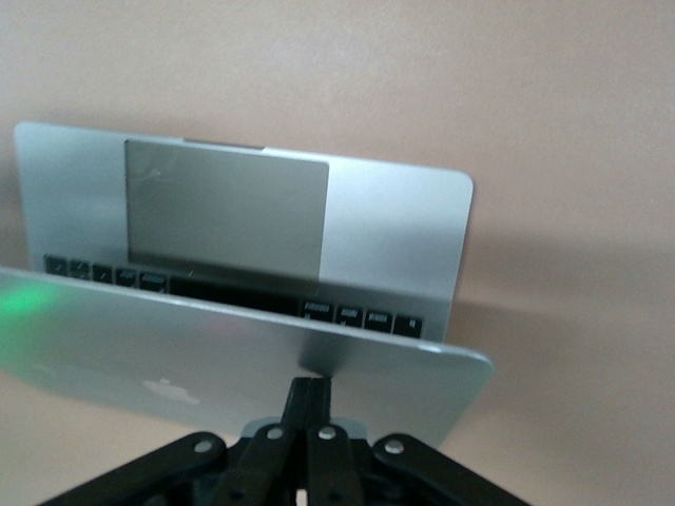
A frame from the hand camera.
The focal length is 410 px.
Could you estimate how far the point at <37, 477> is from the camera? Round it.
Answer: Around 35 centimeters.
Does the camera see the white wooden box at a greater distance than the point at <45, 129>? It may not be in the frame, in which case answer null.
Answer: null
Point to a slightly paler apple logo, then give the depth in centimeters. It may not be in the frame, in which case answer null.
Answer: <169, 391>, 22 centimeters
Locate the trackpad and estimate the distance from the camera (centimeters). It may not be in the frame, in which case answer null.
Answer: <225, 206>, 26 centimeters
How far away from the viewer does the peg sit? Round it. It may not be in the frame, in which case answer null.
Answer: null
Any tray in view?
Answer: No.
